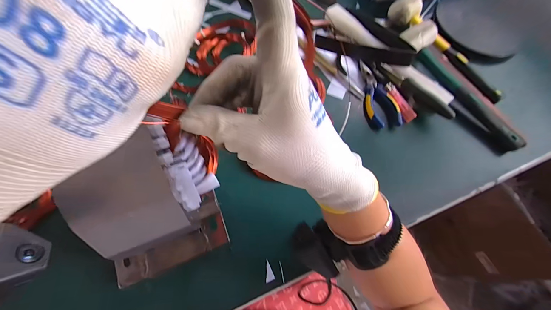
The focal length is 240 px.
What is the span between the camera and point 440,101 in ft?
1.41

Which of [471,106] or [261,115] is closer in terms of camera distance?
[261,115]

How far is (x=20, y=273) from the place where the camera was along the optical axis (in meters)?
0.12

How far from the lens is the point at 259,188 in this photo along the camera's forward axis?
1.159ft

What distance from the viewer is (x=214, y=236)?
0.31 meters

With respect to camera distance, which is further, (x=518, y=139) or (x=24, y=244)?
(x=518, y=139)

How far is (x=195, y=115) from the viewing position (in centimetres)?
15.7

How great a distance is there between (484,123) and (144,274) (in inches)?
23.12

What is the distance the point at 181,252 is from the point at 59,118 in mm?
276

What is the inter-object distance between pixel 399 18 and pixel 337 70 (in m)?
0.20

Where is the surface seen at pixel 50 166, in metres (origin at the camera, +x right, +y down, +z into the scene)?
(-0.067, 0.003, 0.072)

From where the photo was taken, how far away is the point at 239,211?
346 millimetres

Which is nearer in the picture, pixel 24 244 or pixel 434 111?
pixel 24 244

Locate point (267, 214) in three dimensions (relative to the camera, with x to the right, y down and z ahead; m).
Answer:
(-0.011, 0.084, 0.345)

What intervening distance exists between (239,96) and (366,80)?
35.6 cm

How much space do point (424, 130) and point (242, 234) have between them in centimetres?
40.9

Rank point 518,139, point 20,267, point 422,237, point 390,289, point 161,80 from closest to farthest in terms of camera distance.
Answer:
1. point 161,80
2. point 20,267
3. point 390,289
4. point 518,139
5. point 422,237

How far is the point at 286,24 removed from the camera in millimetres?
132

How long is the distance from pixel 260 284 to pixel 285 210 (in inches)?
3.94

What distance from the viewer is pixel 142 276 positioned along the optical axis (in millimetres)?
287

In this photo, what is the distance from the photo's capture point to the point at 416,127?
0.49 meters

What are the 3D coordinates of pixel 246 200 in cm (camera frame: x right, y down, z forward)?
(-4.1, 6.6, 35.1)

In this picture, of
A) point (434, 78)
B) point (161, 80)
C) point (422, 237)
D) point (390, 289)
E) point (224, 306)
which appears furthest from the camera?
point (422, 237)
